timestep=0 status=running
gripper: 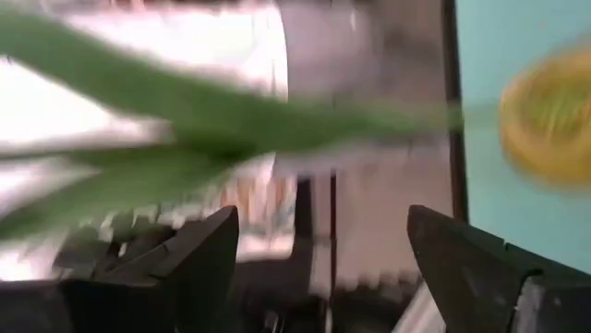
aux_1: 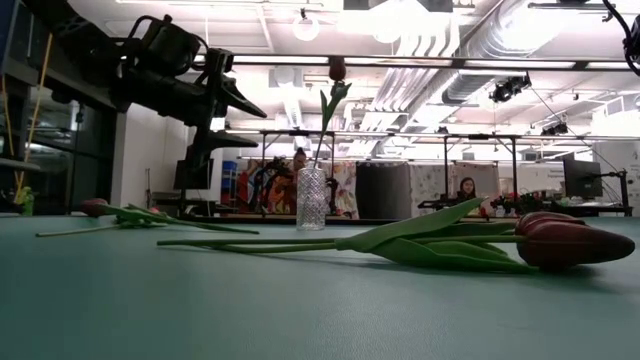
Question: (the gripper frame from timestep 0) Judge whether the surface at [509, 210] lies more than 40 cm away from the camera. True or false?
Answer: False.

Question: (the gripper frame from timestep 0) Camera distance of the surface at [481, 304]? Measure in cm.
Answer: 7.0 cm.

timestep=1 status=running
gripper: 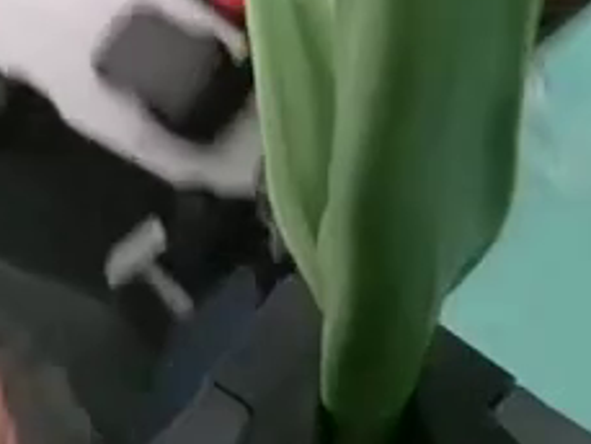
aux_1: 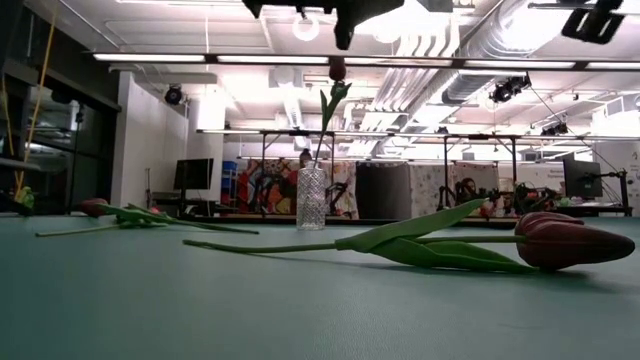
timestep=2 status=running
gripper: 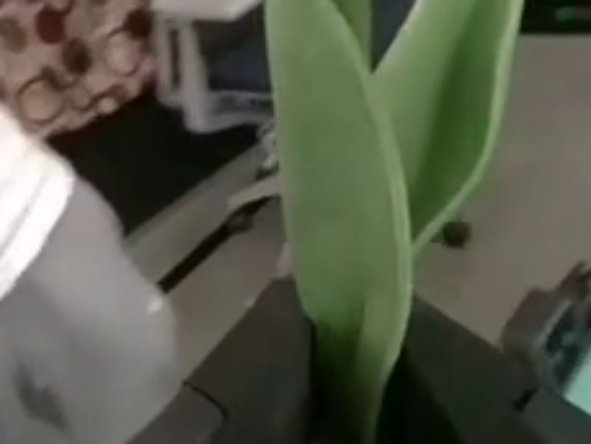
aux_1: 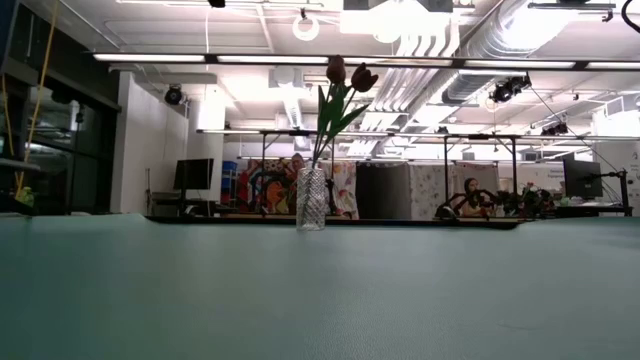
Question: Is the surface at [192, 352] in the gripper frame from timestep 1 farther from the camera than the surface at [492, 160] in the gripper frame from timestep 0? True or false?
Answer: True.

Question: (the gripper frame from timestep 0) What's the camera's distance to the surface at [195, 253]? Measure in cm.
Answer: 7.0 cm.

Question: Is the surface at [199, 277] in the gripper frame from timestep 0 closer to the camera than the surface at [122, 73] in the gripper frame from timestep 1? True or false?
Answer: True.

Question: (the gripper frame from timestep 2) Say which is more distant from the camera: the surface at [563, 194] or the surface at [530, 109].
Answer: The surface at [530, 109].

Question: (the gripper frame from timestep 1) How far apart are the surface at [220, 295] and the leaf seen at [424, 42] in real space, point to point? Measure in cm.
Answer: 215.5 cm.

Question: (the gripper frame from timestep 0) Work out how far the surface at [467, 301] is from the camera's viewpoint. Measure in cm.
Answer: 7.5 cm.

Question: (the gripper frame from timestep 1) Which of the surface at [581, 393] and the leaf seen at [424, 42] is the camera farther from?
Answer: The surface at [581, 393].

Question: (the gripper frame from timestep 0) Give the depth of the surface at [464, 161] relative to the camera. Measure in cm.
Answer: 27.8 cm.

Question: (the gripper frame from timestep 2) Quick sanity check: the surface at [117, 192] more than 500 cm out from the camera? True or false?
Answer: False.

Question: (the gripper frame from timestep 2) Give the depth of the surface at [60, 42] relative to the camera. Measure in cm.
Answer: 208.1 cm.

